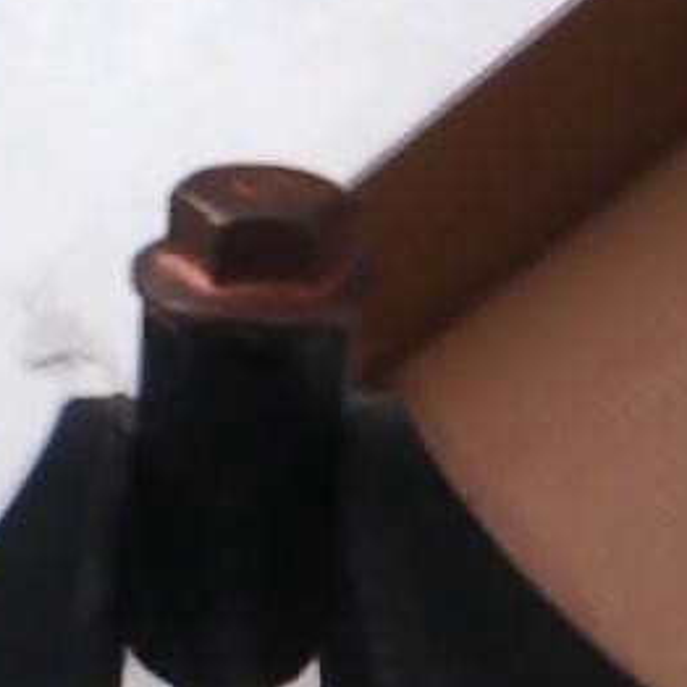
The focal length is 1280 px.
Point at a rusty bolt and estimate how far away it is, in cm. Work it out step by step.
Pixel: (258, 250)
Edge pixels: (166, 236), (354, 252)
Size in the image = sqrt((354 - 166)^2 + (252 - 236)^2) = 189 px
Real size: about 1.6 cm
Depth = focal length * real size / size in the image = 1280 * 1.6 / 189 = 10.8 cm
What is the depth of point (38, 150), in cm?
43.5
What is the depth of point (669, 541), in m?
0.221
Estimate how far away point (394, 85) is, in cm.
34.3
